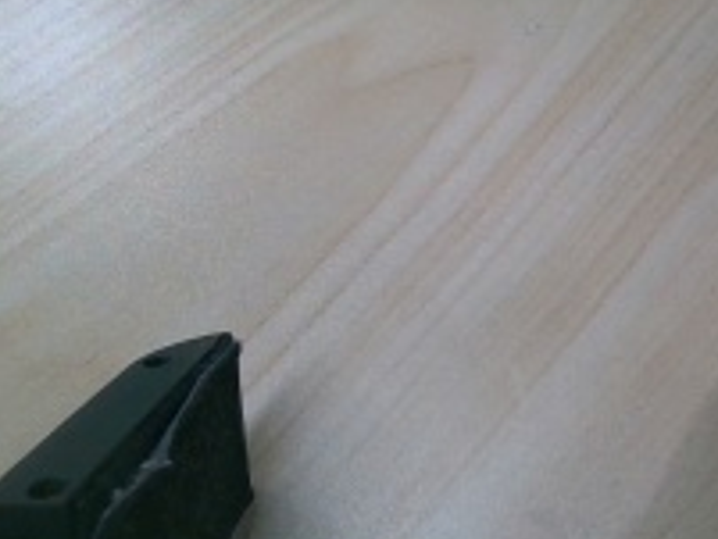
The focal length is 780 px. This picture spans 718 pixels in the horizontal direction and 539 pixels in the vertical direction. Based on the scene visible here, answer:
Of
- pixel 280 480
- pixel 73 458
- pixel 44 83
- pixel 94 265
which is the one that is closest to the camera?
pixel 73 458

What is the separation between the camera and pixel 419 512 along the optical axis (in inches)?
3.94

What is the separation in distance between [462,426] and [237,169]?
0.06 m

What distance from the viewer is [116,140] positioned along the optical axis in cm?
14.3

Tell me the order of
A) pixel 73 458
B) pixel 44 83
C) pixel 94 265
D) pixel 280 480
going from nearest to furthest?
pixel 73 458
pixel 280 480
pixel 94 265
pixel 44 83

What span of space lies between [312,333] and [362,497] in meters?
0.03

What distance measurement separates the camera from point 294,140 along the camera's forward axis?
0.14 m

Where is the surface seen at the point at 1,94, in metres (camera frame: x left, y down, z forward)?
(0.063, -0.031, 0.152)

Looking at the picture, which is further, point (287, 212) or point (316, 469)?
point (287, 212)

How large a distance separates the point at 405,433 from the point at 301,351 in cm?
2.0

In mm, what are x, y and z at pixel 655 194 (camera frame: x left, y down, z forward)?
(-49, -12, 123)

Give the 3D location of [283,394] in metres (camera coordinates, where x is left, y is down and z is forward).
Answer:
(0.010, 0.018, 0.112)

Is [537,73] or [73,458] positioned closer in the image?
[73,458]

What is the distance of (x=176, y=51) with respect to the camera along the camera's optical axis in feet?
0.50

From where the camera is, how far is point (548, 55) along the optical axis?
0.14m

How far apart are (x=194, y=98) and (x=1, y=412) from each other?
63mm

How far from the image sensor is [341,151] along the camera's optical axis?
0.14 meters

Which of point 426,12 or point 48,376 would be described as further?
point 426,12

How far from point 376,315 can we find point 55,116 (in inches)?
2.82

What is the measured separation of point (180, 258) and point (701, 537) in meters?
0.09

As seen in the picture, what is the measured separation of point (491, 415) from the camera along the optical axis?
0.348ft

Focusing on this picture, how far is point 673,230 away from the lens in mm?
119

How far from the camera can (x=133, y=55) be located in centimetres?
15.4
